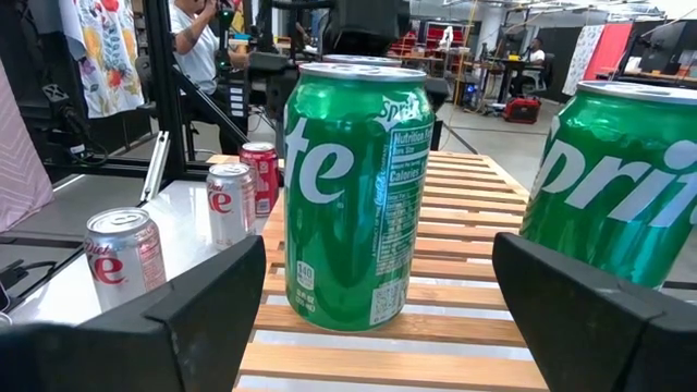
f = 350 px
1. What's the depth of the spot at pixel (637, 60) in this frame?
About 358.5 cm
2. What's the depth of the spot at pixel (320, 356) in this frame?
About 16.8 cm
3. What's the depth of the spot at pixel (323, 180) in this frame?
About 14.4 cm
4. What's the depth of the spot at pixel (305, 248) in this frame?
About 16.3 cm
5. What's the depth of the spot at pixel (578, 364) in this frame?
About 7.4 cm
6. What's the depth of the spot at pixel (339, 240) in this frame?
About 15.4 cm
